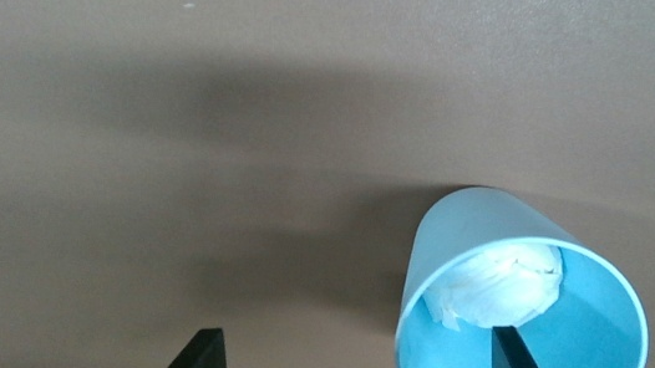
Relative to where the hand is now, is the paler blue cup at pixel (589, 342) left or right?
Right
